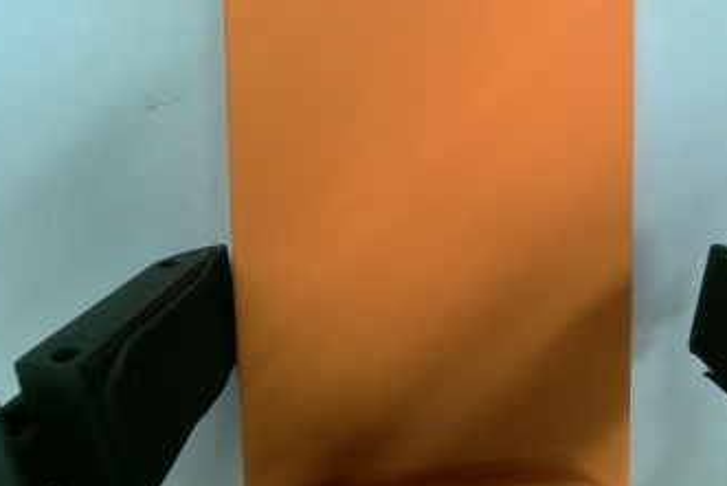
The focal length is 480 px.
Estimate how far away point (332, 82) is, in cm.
7.6
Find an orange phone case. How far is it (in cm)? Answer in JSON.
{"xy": [429, 115], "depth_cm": 7.8}
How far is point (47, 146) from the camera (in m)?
0.090
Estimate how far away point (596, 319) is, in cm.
8.5
